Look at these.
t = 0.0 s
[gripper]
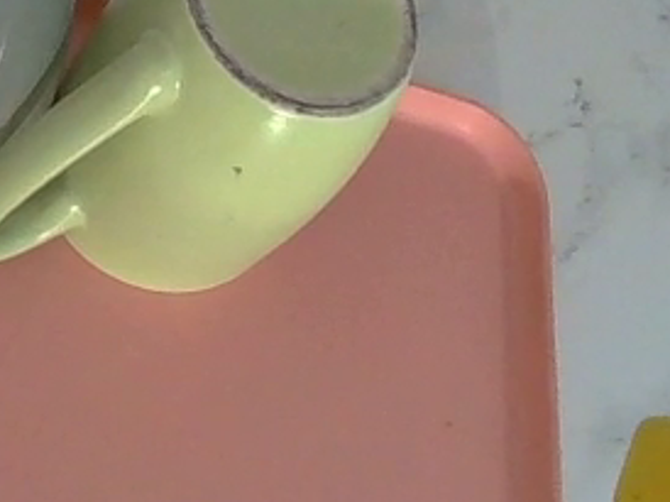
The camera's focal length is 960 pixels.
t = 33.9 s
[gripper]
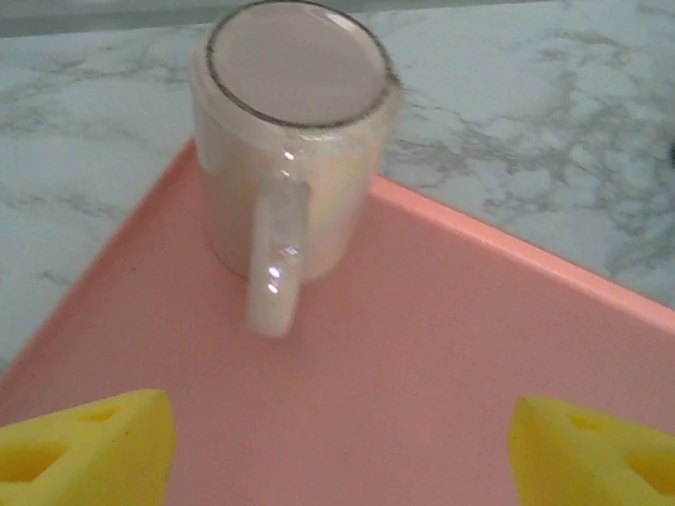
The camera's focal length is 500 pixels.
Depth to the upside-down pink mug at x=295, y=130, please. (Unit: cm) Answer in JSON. {"answer_cm": 17.6}
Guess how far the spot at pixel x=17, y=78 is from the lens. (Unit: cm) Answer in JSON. {"answer_cm": 31.6}
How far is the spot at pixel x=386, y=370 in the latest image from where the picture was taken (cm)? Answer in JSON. {"answer_cm": 26.0}
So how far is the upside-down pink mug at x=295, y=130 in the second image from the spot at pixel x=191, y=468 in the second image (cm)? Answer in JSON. {"answer_cm": 15.8}
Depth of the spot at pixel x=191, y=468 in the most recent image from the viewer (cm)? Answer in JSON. {"answer_cm": 22.2}
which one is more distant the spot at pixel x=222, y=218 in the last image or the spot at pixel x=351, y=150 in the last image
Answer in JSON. {"answer": "spot at pixel x=222, y=218 in the last image"}
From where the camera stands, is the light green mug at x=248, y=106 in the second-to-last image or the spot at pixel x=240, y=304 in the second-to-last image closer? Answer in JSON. {"answer": "light green mug at x=248, y=106 in the second-to-last image"}
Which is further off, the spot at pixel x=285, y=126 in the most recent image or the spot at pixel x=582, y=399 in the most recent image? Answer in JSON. {"answer": "spot at pixel x=582, y=399 in the most recent image"}
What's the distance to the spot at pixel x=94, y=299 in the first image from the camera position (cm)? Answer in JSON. {"answer_cm": 27.5}
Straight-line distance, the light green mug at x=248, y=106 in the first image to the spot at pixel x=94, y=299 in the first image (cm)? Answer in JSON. {"answer_cm": 10.1}
